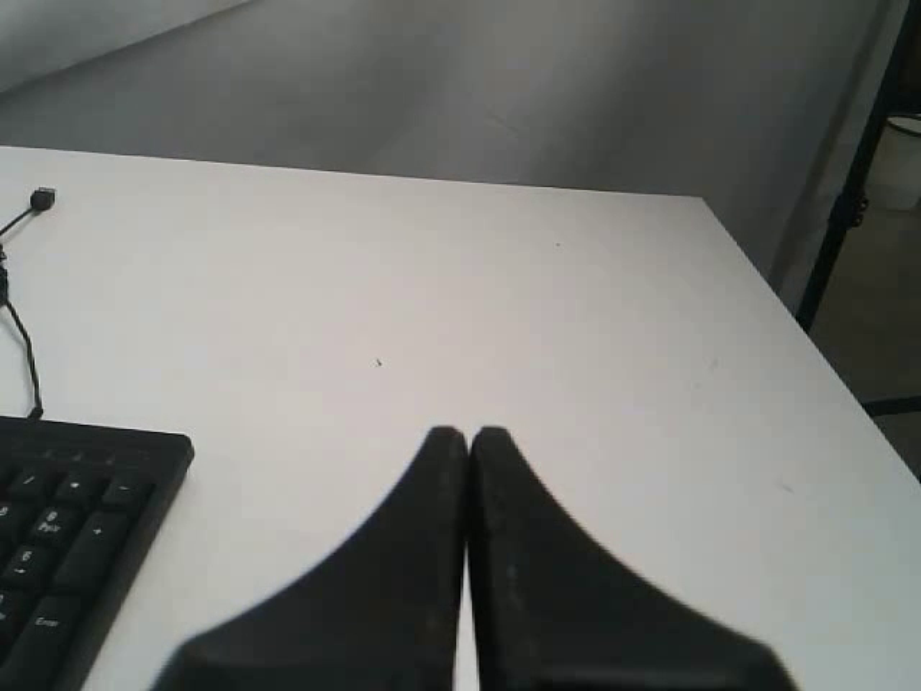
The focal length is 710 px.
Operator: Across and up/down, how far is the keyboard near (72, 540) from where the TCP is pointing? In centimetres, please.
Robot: 15.4 left; 10.9 down
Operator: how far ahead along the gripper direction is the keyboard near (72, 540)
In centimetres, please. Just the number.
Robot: 13.8
